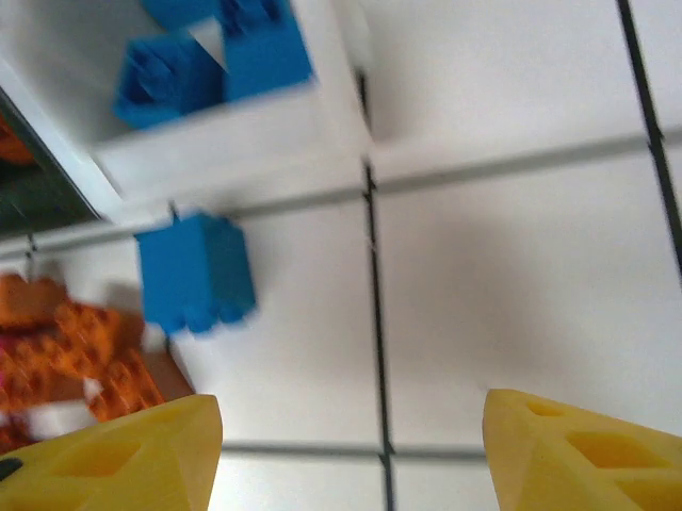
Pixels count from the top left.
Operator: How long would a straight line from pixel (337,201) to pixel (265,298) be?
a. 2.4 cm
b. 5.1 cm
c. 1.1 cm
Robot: b
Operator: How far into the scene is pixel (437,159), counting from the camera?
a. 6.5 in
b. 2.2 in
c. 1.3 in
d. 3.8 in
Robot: a
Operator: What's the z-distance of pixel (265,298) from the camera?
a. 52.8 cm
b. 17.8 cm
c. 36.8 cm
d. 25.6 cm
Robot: b
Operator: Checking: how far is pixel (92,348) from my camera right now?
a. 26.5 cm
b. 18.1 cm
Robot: b
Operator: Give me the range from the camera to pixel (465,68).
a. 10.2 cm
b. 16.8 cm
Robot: b
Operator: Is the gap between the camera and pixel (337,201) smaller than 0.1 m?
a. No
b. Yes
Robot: a
